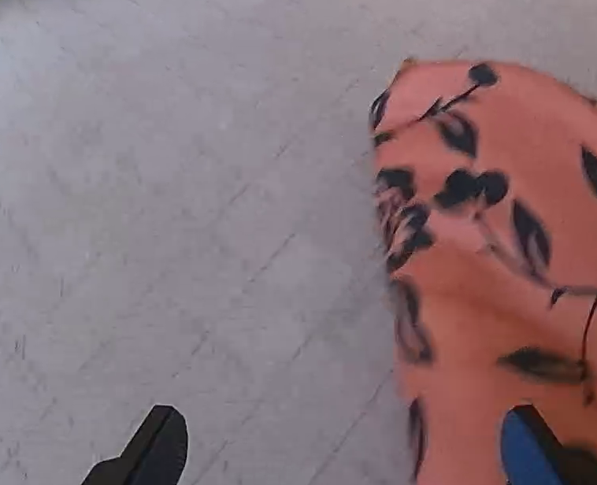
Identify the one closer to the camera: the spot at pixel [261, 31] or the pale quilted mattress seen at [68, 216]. The pale quilted mattress seen at [68, 216].
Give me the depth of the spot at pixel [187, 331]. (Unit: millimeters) ~186 millimeters.
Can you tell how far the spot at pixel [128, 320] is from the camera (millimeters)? ~191 millimeters.
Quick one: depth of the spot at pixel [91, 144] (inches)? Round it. ~10 inches.
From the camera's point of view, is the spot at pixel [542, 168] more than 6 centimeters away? Yes.
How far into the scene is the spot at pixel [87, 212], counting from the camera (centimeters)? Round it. ~23 centimeters.
